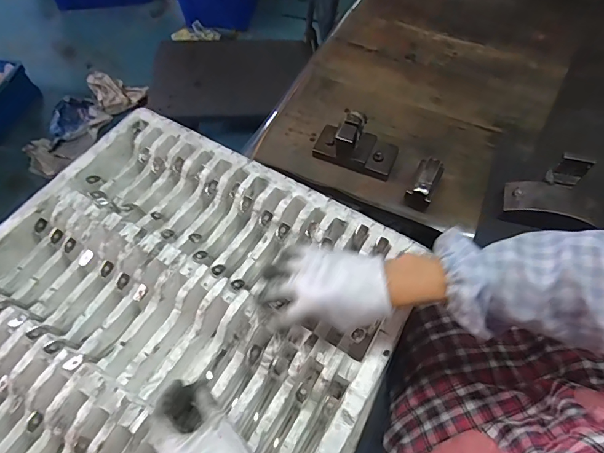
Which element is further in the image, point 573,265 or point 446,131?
point 446,131

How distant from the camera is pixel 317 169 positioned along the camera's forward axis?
0.678 metres

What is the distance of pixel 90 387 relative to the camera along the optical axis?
487mm

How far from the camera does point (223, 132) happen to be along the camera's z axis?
162.0 cm

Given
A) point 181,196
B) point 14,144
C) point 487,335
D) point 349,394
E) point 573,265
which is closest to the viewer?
point 573,265

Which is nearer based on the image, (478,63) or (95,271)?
(95,271)

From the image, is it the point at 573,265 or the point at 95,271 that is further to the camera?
the point at 95,271

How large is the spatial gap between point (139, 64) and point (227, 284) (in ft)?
6.320

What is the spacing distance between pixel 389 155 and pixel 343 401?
0.378 m

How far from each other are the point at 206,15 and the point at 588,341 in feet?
6.621

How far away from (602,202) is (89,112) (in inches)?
70.24

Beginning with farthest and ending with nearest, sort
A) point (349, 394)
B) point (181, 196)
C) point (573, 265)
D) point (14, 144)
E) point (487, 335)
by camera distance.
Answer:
point (14, 144) → point (181, 196) → point (349, 394) → point (487, 335) → point (573, 265)

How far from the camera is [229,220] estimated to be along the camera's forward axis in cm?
61.4

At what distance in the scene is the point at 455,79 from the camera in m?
0.757

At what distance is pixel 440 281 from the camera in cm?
39.7

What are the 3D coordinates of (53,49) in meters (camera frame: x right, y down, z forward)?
(-1.039, -0.744, 1.761)

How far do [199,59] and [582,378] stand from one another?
62.72 inches

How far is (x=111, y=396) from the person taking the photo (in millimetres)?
475

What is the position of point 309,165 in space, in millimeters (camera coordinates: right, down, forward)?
(13, -103, 685)

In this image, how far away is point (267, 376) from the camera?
0.497 m

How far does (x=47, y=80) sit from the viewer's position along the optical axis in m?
1.750

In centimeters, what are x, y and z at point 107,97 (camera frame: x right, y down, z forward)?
(-80.1, -53.5, 172.9)

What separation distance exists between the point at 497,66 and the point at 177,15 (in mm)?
1739
